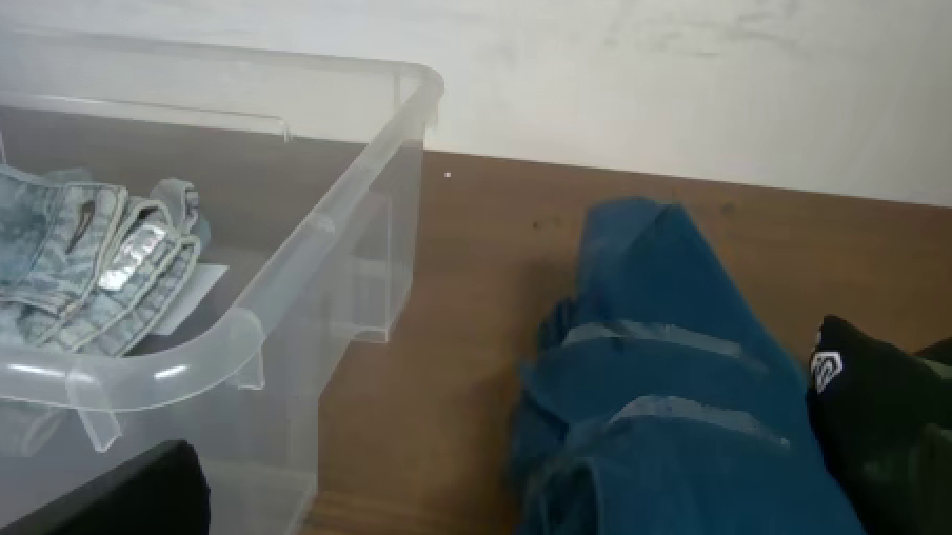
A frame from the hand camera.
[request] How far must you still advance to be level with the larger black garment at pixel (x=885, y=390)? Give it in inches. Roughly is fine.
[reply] Around 7 in forward.
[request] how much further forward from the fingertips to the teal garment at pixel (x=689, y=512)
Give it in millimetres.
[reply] 76 mm from the fingertips.
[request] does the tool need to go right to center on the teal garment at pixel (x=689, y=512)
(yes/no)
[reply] yes
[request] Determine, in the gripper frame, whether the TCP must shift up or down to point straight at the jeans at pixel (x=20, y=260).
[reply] To aim directly at the jeans at pixel (x=20, y=260), the end effector must shift, in its own frame, down.
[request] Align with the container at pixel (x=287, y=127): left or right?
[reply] Left, judging by the image.
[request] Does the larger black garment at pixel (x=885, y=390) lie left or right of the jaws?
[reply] Going by the photo, right.
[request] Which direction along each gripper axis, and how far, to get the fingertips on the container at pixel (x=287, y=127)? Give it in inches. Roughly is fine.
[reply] The fingertips will meet the container at pixel (x=287, y=127) after a gripper-frame move of 6 in to the left, 2 in down and 13 in forward.
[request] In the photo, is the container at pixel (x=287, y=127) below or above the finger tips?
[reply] The container at pixel (x=287, y=127) appears above the finger tips in the photo.
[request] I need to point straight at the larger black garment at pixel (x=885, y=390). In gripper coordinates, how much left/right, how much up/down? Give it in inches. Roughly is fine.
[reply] The gripper should go 6 in to the right and 5 in down.
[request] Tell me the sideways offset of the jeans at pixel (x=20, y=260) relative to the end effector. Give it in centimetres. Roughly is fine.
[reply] Close to 27 cm to the left.
